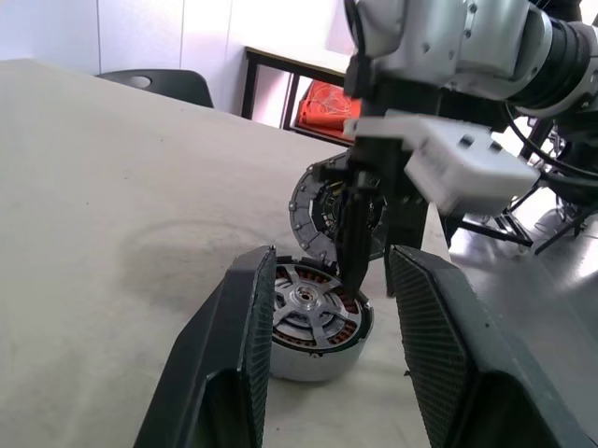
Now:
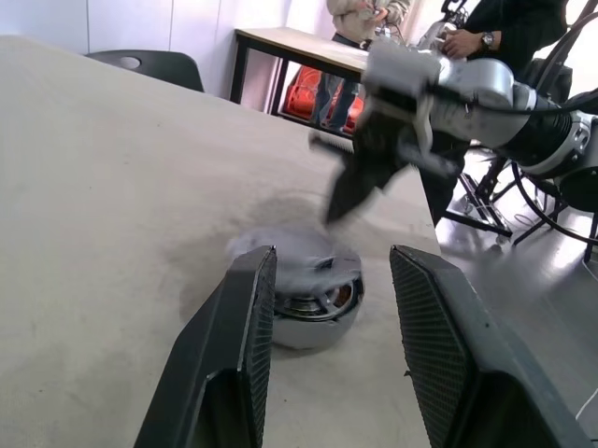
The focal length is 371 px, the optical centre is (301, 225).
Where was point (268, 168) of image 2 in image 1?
[272, 181]
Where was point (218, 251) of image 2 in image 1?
[215, 266]
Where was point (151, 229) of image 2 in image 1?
[147, 244]
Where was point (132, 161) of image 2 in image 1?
[133, 177]
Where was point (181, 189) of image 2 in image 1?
[181, 203]
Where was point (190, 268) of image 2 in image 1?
[184, 284]
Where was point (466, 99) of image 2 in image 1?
moved
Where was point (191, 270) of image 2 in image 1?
[185, 286]
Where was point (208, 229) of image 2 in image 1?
[206, 243]
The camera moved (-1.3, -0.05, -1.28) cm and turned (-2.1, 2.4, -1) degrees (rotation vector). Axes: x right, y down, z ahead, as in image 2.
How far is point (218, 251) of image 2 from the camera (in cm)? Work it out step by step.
Match in image 1: (215, 266)
Lens distortion: small
Corrected for the turn = (215, 266) rotated by (2.1, -2.4, 1) degrees = (198, 251)
Shift in x = 198 − 218 = -20 px
Pixels from centre = 198 − 301 = -103 px
Depth = (focal length × move right − pixels from centre × move ahead) ÷ shift = (371 × (-1.3) − (-103) × (-1.28)) ÷ (-20) = (-482.3 − 131.84) ÷ (-20) = -614.14 ÷ (-20) = 30.7 cm
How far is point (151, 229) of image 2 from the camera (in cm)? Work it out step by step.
Match in image 1: (147, 244)
Lens distortion: small
Corrected for the turn = (147, 244) rotated by (2.1, -2.4, 1) degrees = (128, 228)
Shift in x = 128 − 151 = -23 px
Pixels from centre = 128 − 301 = -173 px
Depth = (focal length × move right − pixels from centre × move ahead) ÷ shift = (371 × (-1.3) − (-173) × (-1.28)) ÷ (-23) = (-482.3 − 221.44) ÷ (-23) = -703.74 ÷ (-23) = 30.6 cm
